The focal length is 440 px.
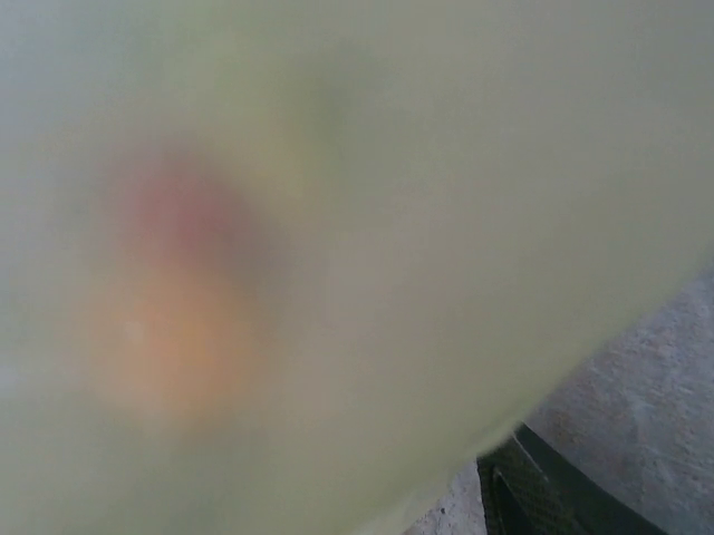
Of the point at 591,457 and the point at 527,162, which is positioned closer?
the point at 591,457

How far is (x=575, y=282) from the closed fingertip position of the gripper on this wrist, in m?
0.055

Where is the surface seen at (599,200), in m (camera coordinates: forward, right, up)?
(0.095, 0.053, 0.015)

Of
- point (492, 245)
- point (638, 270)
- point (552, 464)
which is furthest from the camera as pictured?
point (492, 245)

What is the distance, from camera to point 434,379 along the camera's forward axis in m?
0.113

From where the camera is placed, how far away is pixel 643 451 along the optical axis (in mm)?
78

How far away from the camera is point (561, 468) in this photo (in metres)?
0.064

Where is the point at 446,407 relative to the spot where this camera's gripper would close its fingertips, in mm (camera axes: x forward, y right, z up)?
(17, 20, -1)

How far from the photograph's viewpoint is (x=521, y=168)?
0.109 m

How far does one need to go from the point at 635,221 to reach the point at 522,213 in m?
0.024

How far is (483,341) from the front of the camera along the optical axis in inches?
4.25

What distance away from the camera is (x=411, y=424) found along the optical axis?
0.379 ft

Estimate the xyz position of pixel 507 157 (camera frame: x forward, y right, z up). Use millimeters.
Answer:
(112, 38, 28)

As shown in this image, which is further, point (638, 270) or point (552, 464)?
point (638, 270)

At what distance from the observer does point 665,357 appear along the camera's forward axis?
0.255 ft

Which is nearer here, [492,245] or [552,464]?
[552,464]

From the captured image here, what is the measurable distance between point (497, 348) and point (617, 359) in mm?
28

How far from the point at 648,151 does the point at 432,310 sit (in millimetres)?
60

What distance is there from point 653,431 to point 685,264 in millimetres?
32

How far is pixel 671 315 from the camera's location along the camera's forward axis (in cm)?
7.8

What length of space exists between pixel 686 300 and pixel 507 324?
0.037m

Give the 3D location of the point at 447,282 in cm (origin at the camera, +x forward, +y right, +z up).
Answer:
(11.5, 2.3, -0.4)

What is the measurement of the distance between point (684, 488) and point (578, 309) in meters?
0.037

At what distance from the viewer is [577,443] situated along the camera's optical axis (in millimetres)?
86

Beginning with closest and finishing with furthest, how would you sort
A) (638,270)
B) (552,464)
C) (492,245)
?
(552,464) < (638,270) < (492,245)

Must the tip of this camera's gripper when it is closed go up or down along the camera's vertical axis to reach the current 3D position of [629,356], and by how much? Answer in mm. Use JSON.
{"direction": "up", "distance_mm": 18}
